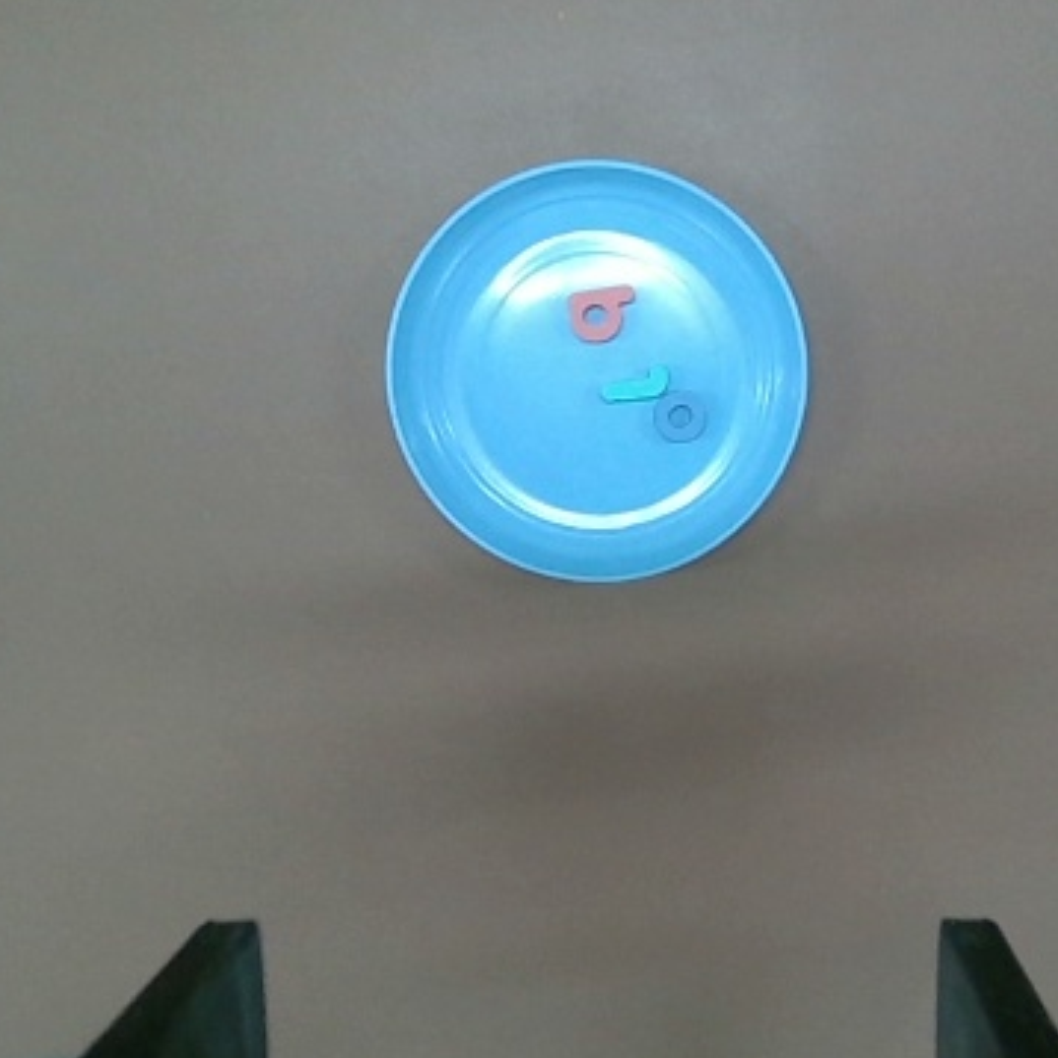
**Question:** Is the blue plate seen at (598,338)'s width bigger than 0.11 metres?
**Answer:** Yes

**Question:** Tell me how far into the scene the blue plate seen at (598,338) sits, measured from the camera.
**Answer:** Around 55.0 centimetres.

